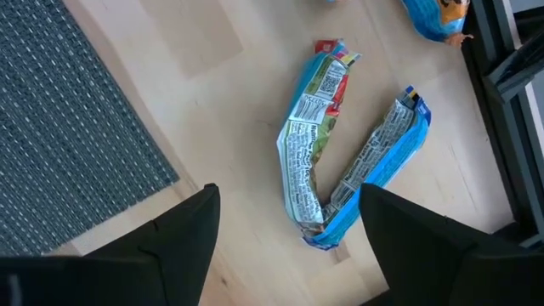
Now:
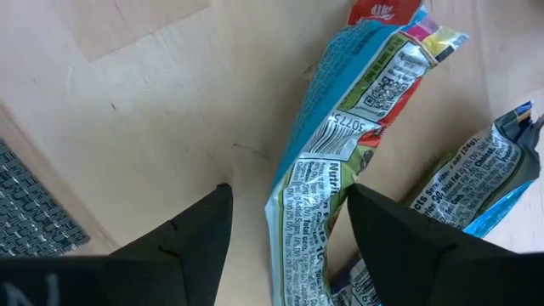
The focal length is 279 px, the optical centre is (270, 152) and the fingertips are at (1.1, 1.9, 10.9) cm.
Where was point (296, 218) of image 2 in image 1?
[293, 151]
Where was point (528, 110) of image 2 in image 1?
[412, 90]
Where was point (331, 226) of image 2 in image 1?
[315, 161]
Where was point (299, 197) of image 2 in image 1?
[294, 141]
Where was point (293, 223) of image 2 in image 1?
[292, 154]
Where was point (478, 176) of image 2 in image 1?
[393, 129]
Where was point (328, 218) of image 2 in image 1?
[312, 154]
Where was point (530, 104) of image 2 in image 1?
[412, 87]
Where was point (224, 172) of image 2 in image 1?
[254, 136]
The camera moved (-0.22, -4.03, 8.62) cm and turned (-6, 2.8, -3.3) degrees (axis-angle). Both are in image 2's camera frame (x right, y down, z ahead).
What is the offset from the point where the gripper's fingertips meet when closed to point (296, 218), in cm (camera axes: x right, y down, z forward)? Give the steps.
Match in image 1: (293, 151)
Lens distortion: small
With the camera's turn undone = (293, 151) rotated by (6, -2.8, 3.3) degrees = (280, 123)
Disparity in y = 123 - 218 = -95 px
Pixels from centre = 123 - 152 = -29 px
Depth = (focal length · move down - pixels from centre · move ahead) / disparity = (279 · (-4.03) - (-29) · 8.62) / (-95) = (-1124.37 - (-249.98)) / (-95) = -874.39 / (-95) = 9.2 cm
Right of the camera = (x - centre x) · depth / focal length = (296 - 270) · 9.2 / 279 = 0.9 cm
Down from the camera = (y - centre y) · depth / focal length = (218 - 152) · 9.2 / 279 = 2.2 cm
Offset = (right, down, depth) - fingertips = (0.9, 2.2, 9.2) - (1.1, 1.9, 10.9) = (-0.2, 0.3, -1.7) cm
Between the fingers? yes
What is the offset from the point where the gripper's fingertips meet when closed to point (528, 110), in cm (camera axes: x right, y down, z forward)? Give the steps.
Match in image 1: (412, 90)
Lens distortion: small
With the camera's turn undone = (412, 90) rotated by (6, -2.8, 3.3) degrees = (403, 68)
Disparity in x = 403 - 528 = -125 px
Pixels from centre = 403 - 270 = 133 px
Depth = (focal length · move right - pixels from centre · move ahead) / disparity = (279 · (-0.22) - 133 · 8.62) / (-125) = (-61.38 - 1146.46) / (-125) = -1207.84 / (-125) = 9.7 cm
Right of the camera ≈ 9.1 cm
Down from the camera ≈ -1.5 cm
Offset = (right, down, depth) - fingertips = (9.1, -1.5, 9.7) - (1.1, 1.9, 10.9) = (8.0, -3.4, -1.2) cm
Between the fingers? no
